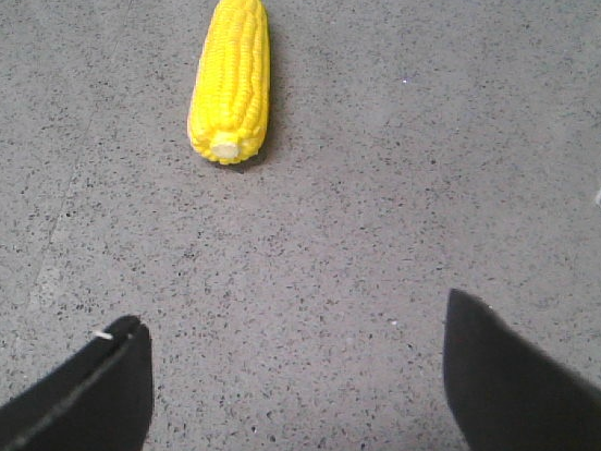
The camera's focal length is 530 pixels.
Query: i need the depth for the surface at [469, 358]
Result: around 10.5 cm
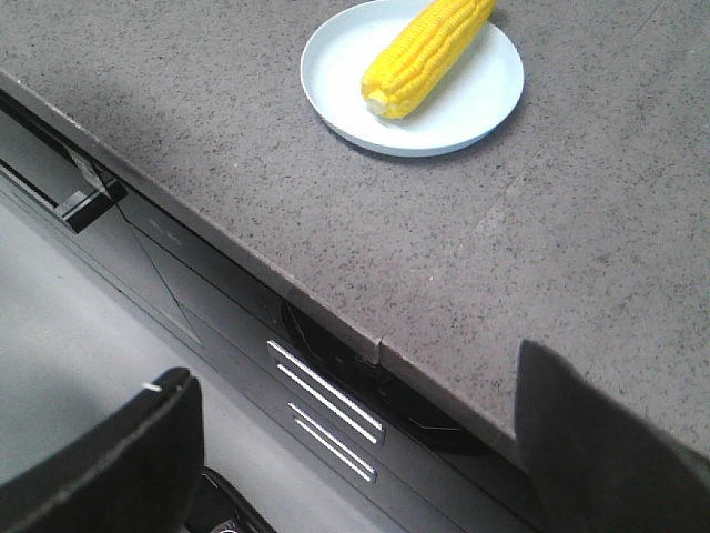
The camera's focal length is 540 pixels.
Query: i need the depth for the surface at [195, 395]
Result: around 11.1 cm
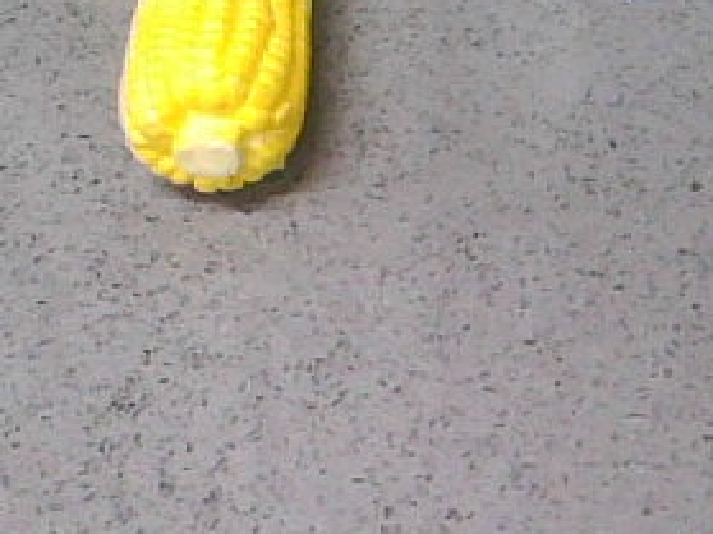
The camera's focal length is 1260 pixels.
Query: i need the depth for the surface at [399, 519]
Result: around 29.1 cm
